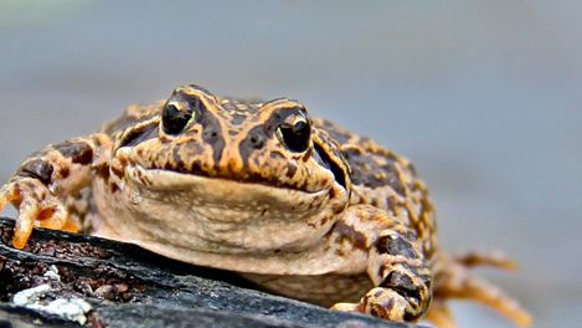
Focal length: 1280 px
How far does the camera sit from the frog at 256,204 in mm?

It's roughly 129 millimeters from the lens.

